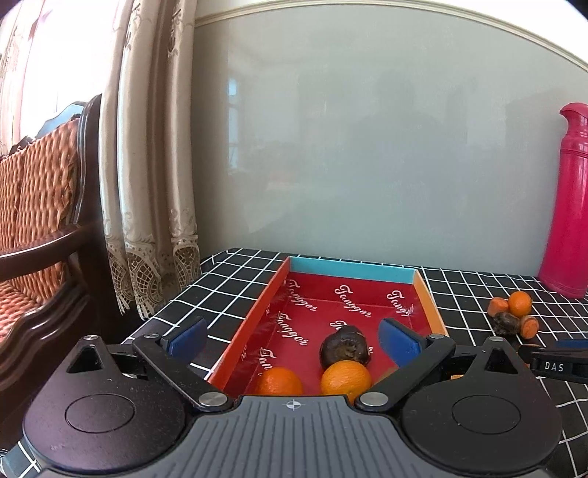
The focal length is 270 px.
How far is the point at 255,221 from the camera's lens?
58.6 cm

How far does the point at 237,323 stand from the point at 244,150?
0.38 metres

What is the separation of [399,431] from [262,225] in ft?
1.82

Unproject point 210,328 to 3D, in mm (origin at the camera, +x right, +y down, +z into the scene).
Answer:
(-96, 88, 300)

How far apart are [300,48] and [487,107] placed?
1.294 feet

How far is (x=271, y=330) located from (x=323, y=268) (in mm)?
108

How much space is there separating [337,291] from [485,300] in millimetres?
250

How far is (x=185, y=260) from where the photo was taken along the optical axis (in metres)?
0.56

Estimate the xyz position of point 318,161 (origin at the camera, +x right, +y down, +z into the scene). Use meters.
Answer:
(0.047, -0.179, 0.512)

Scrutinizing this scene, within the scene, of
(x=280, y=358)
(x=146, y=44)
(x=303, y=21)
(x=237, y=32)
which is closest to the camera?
(x=280, y=358)

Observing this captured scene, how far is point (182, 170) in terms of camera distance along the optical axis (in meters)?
0.51

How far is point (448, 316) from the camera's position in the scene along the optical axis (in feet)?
1.07

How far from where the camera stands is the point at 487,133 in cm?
40.0

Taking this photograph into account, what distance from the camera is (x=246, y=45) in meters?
0.46

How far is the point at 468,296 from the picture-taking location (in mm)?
372

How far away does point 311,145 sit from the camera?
0.51m

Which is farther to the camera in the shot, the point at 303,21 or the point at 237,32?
the point at 237,32

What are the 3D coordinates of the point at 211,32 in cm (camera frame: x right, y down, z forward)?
(-19.2, -51.4, 46.4)

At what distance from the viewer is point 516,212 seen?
0.43m

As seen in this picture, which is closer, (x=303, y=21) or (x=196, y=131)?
(x=303, y=21)

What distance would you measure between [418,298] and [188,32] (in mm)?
639

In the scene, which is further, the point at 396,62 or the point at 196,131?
the point at 196,131

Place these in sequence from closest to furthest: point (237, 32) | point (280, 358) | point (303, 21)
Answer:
point (280, 358) < point (303, 21) < point (237, 32)
